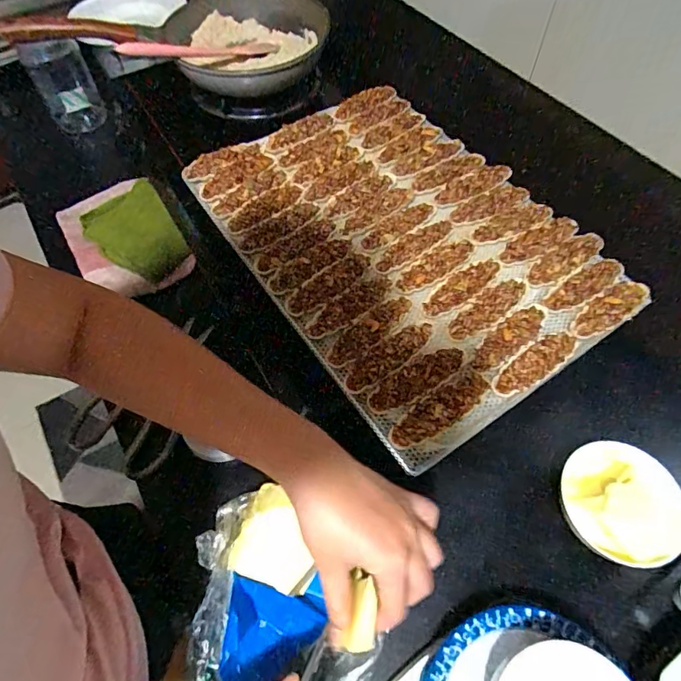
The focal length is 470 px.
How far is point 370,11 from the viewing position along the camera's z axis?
2.666ft

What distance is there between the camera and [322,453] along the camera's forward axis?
0.32 metres

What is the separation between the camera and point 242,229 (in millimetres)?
530

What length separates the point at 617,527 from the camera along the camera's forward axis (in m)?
0.44

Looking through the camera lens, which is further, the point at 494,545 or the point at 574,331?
the point at 494,545

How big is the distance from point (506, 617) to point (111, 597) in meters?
0.32

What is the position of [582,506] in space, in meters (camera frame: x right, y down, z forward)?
(0.234, 0.160, 0.453)

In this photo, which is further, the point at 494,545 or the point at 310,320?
the point at 494,545

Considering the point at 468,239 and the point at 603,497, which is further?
the point at 468,239

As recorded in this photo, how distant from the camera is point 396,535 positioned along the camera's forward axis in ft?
1.04

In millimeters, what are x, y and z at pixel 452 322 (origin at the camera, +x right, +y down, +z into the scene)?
(109, -18, 456)

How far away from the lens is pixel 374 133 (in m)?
0.61

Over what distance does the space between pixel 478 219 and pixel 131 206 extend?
1.730 ft

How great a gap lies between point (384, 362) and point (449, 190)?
0.25m

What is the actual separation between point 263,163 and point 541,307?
371 mm

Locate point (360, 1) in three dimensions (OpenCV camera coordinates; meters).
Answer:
(0.034, -0.594, 0.821)

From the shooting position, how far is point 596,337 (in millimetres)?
454

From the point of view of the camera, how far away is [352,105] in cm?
64.2

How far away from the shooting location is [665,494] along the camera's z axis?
17.20 inches

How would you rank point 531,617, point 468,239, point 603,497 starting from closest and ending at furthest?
point 531,617
point 603,497
point 468,239

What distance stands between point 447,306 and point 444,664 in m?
0.31

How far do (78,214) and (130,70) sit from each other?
34.9cm

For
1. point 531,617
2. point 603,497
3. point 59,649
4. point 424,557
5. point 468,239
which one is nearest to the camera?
point 59,649
